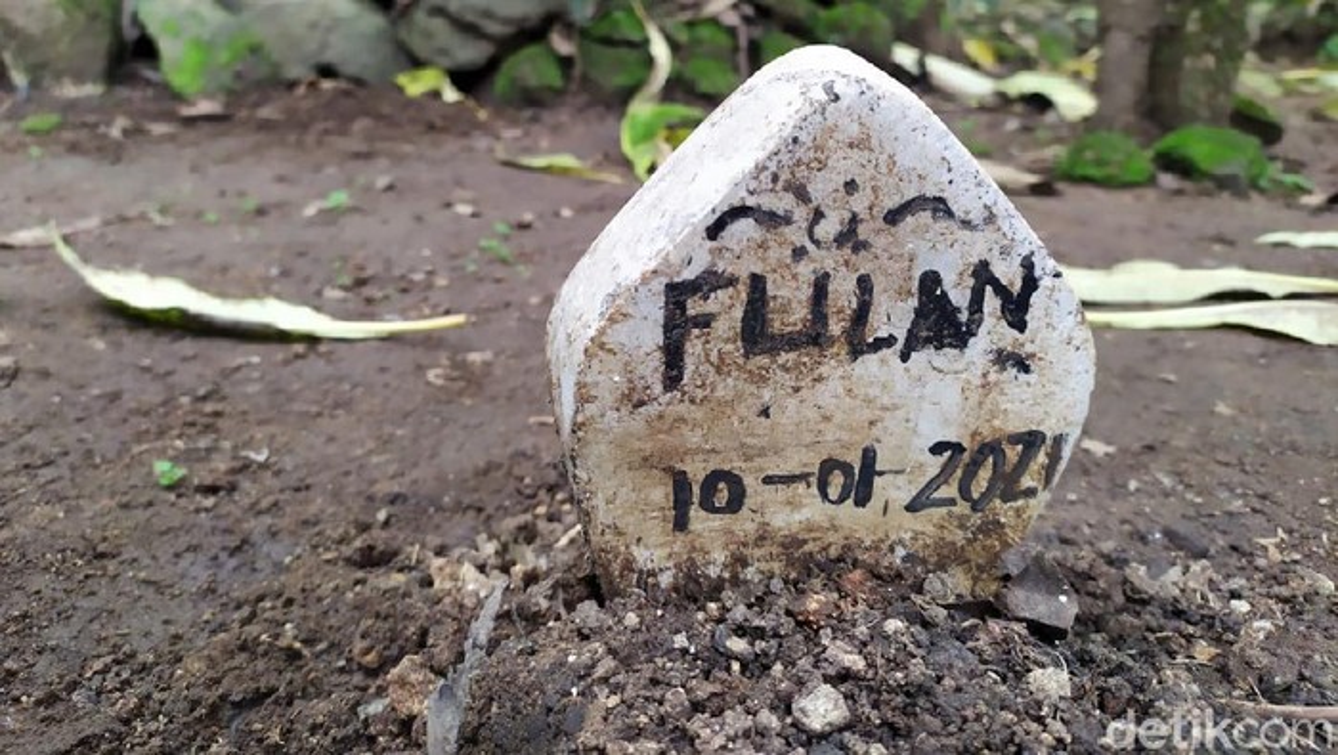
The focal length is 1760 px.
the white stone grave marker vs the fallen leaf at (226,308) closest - the white stone grave marker
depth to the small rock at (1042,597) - 64.8 cm
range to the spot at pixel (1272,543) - 72.1 cm
